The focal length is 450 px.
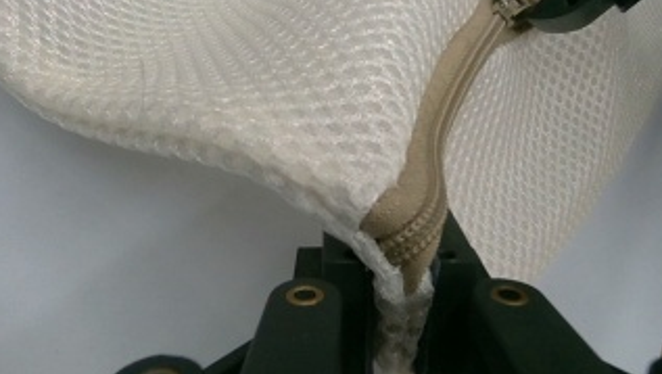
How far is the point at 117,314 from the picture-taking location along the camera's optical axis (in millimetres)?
112

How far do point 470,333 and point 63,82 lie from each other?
3.74 inches

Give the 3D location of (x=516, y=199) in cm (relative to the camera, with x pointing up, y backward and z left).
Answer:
(-0.4, -15.8, -6.5)

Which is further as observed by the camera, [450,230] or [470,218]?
[470,218]

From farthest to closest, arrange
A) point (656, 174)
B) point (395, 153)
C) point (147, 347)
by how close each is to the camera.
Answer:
point (656, 174)
point (147, 347)
point (395, 153)

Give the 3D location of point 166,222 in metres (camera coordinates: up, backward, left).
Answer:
(-0.010, -0.127, 0.046)

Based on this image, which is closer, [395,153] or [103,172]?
[395,153]

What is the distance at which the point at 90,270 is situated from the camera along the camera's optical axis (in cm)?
11.5

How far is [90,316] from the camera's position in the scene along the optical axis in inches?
4.33

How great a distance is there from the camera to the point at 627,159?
20.7 cm

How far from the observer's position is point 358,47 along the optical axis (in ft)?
0.355

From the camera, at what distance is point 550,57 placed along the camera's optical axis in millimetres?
178

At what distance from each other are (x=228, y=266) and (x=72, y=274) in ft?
0.128

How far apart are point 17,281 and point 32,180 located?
28mm

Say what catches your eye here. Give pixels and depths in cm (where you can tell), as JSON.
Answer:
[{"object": "beige zipper tape", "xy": [450, 105]}, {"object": "slider", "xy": [516, 3], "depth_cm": 15.1}]

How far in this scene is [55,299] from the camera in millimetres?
109

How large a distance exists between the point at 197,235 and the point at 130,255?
0.060 feet

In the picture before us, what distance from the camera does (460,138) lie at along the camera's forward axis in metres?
0.153
